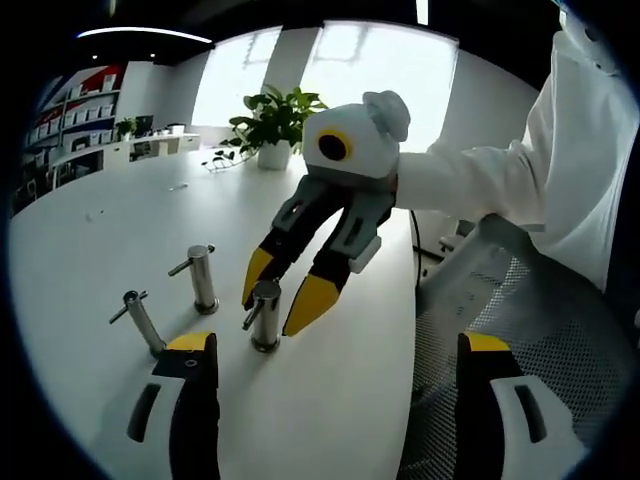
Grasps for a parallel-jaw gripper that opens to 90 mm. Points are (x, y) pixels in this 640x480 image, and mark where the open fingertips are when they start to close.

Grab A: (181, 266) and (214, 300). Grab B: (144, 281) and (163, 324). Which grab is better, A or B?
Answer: A

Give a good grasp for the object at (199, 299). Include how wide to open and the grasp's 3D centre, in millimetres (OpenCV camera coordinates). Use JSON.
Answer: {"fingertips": [[154, 303], [234, 266]], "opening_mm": 90, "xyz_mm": [-120, 34, 156]}

